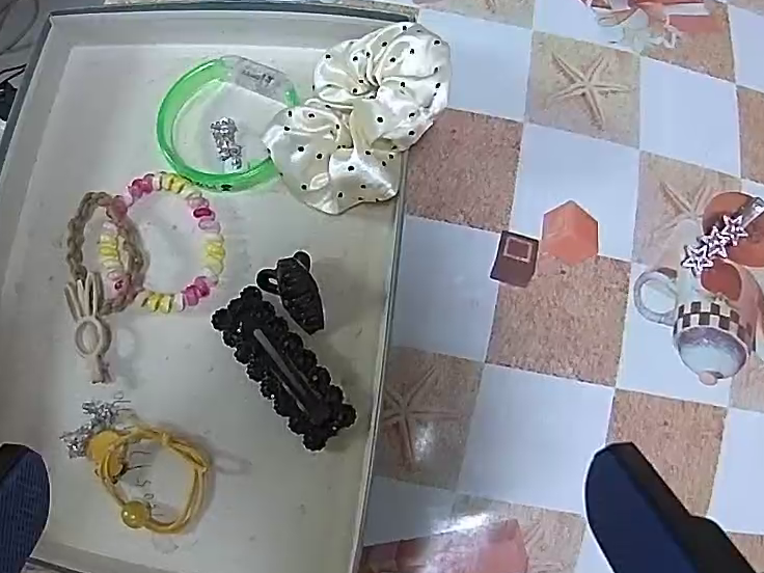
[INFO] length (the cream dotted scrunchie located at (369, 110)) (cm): 10
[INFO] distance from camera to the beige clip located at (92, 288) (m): 0.31
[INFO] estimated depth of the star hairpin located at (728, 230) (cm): 29
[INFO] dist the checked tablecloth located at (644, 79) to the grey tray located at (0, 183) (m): 0.36
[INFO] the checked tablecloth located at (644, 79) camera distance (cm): 32
